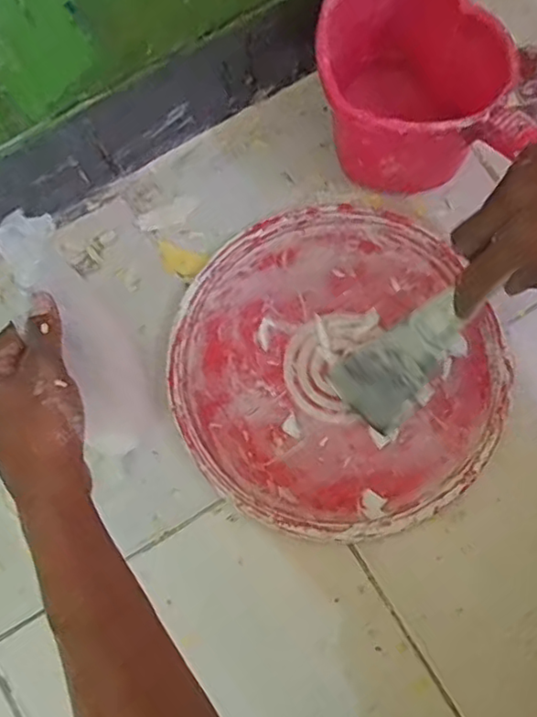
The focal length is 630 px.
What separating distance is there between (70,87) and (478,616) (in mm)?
522

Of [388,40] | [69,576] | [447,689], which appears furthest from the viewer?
[388,40]

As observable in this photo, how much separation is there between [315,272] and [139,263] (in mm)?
162

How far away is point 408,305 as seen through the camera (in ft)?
1.851

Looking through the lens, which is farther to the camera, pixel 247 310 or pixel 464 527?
pixel 247 310

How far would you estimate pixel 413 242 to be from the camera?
57.0 centimetres

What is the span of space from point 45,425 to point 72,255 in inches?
10.77

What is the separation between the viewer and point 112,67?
51.0 centimetres

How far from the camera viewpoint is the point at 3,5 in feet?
1.436

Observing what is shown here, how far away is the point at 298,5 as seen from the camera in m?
0.601

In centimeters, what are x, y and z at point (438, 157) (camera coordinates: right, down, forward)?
(13.9, -15.9, 51.7)

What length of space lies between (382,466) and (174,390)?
0.619 ft

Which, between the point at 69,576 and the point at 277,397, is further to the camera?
the point at 277,397

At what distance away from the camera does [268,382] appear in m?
0.552

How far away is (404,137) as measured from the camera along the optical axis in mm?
490

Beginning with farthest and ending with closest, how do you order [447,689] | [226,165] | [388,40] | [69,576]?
[226,165] → [388,40] → [447,689] → [69,576]

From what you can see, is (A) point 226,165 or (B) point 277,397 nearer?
(B) point 277,397

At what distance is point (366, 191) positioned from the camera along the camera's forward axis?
23.76 inches

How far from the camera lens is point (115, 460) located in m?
0.525

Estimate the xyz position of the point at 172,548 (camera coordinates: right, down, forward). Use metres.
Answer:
(-0.080, 0.163, 0.528)

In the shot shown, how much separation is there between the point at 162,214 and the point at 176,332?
12.3 centimetres

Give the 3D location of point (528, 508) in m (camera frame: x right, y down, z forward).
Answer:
(0.225, 0.130, 0.513)

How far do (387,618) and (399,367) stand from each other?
8.26 inches
